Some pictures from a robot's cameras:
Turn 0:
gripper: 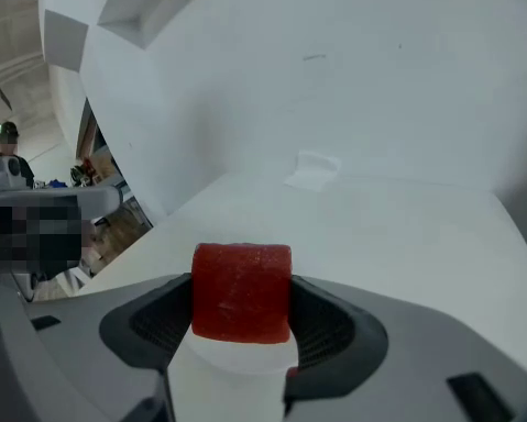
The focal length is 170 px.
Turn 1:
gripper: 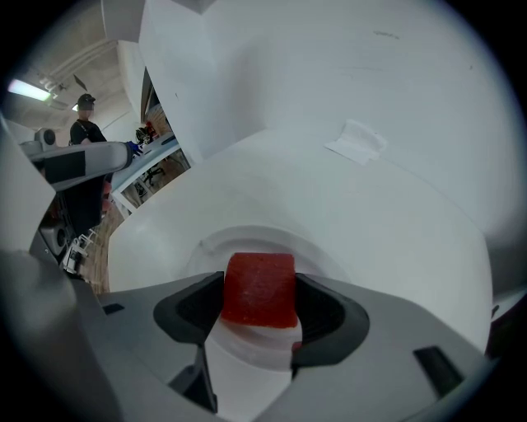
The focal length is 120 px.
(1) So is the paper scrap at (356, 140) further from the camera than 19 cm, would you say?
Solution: yes
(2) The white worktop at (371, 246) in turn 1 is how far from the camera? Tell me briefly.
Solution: Estimated at 12.8 cm.
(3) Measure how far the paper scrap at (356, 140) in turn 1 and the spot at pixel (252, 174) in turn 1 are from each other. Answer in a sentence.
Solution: The distance is about 27.5 cm.
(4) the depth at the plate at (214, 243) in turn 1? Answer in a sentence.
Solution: It's 15.7 cm away.
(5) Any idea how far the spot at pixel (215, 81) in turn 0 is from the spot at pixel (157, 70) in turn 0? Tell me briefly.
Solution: Just about 30.5 cm.
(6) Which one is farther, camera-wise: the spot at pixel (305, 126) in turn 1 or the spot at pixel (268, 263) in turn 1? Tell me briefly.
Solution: The spot at pixel (305, 126) in turn 1, by depth.
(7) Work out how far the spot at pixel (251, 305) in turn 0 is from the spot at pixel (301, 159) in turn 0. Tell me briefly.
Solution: Somewhere around 39.9 cm.
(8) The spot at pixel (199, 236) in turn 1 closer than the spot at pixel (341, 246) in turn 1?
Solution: no
